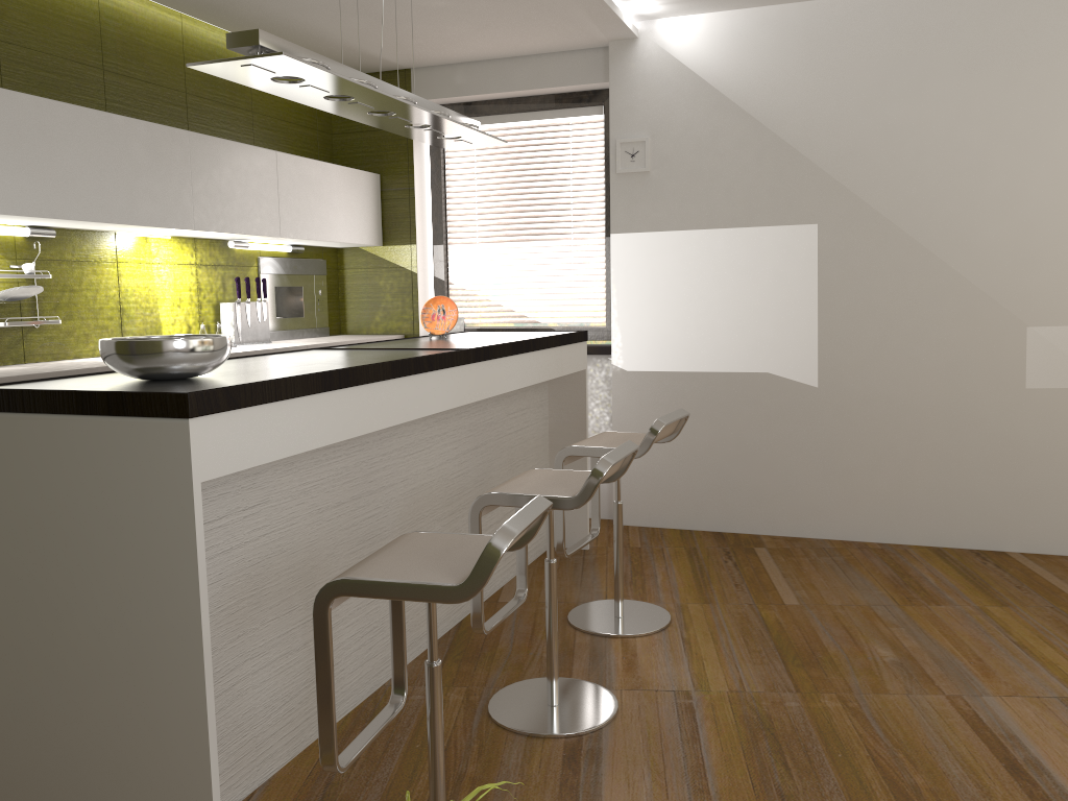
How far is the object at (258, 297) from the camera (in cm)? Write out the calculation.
Opposite edges: (257, 277), (259, 322)
True size ≈ 23.4 cm
Size in the image = √((259 − 257)² + (322 − 277)²) = 45 px
Focal length ≈ 920 px
Depth = focal length × true size ÷ size in the image = 920 × 23.4 ÷ 45 = 478.4 cm
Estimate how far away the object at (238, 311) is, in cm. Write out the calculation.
Opposite edges: (237, 276), (238, 344)
True size ≈ 34.3 cm
Size in the image = √((238 − 237)² + (344 − 276)²) = 68 px
Depth = focal length × true size ÷ size in the image = 920 × 34.3 ÷ 68 = 464.1 cm
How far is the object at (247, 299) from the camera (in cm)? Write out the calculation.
Opposite edges: (247, 276), (248, 326)
True size ≈ 25.8 cm
Size in the image = √((248 − 247)² + (326 − 276)²) = 50 px
Depth = focal length × true size ÷ size in the image = 920 × 25.8 ÷ 50 = 474.7 cm
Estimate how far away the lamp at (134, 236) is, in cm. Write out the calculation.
Opposite edges: (115, 234), (170, 238)
True size ≈ 25.2 cm
Size in the image = √((170 − 115)² + (238 − 234)²) = 55 px
Depth = focal length × true size ÷ size in the image = 920 × 25.2 ÷ 55 = 421.5 cm
